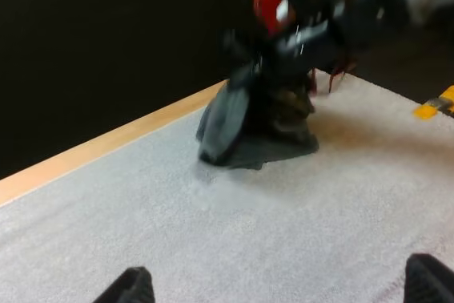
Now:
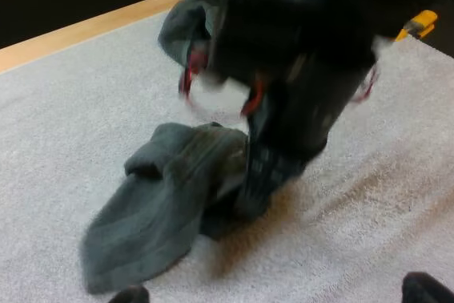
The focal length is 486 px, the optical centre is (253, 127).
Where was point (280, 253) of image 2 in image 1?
out of view
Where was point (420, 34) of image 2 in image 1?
[450, 109]
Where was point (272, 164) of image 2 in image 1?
moved
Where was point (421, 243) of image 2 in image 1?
out of view
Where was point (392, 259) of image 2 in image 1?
out of view
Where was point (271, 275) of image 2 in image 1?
out of view
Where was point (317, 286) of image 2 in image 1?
out of view
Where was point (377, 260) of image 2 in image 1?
out of view
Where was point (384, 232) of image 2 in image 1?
out of view
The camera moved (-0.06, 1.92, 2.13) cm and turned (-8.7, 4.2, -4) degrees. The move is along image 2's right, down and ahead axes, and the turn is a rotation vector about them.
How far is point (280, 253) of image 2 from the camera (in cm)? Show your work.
Match in image 1: out of view, so can't triangulate
Depth ≈ 47.7 cm
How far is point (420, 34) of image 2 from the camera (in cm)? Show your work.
Match in image 1: (450, 109)
Lens distortion: small
Corrected for the turn = (450, 109) rotated by (8.7, -4.2, 4) degrees = (416, 48)
Parallax in y = 48 - 34 = 14 px
Pixels from centre = 48 - 127 = -79 px
Depth = (focal length · move down - pixels from centre · move ahead) / parallax = (486 · 1.92 - (-79) · 2.13) / 14 = (933.12 - (-168.27)) / 14 = 1101.39 / 14 = 78.7 cm
